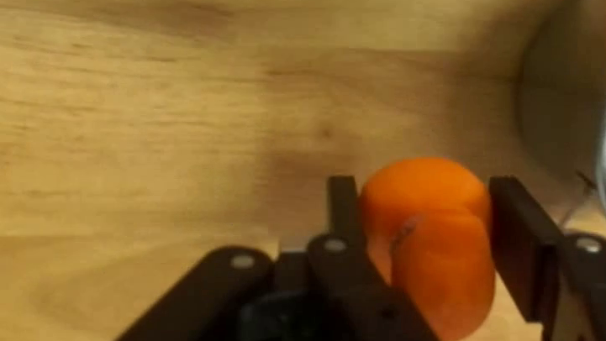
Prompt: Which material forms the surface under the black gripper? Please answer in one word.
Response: Wood

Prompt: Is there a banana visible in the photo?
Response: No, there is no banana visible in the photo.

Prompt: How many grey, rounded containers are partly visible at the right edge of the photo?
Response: There is one grey, rounded container partly visible.

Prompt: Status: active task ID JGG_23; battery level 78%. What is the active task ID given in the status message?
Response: The active task ID is JGG_23.

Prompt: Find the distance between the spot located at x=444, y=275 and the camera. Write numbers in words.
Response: Fourteen centimetres.

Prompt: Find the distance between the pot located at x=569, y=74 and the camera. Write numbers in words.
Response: Nineteen centimetres.

